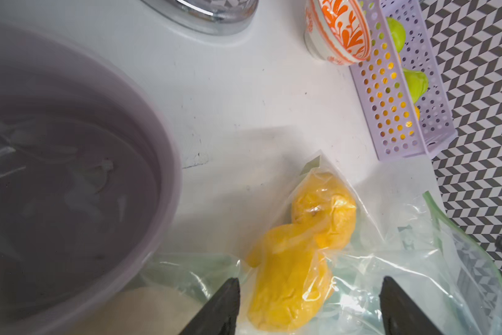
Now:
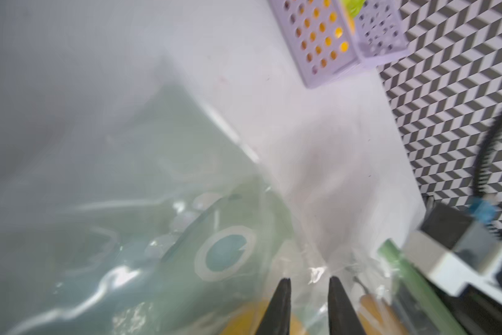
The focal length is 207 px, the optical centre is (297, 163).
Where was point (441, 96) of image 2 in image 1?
[483, 169]
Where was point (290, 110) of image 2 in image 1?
[368, 179]
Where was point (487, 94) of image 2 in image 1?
out of view
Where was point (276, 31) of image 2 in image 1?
[362, 122]
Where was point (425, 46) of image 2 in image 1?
[469, 126]
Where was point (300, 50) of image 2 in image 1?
[379, 137]
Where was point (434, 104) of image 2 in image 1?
[475, 175]
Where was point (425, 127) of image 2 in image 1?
[465, 193]
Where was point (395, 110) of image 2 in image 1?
[438, 173]
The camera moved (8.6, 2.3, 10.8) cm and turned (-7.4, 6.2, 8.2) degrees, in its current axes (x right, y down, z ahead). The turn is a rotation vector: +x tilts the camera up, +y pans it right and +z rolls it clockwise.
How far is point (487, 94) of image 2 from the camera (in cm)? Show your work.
In image 1: out of view, so can't triangulate
Estimated depth ≈ 45.5 cm
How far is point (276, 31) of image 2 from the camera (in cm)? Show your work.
In image 1: (362, 122)
Lens distortion: small, but non-square pixels can throw off triangulation
Estimated depth ≈ 25.2 cm
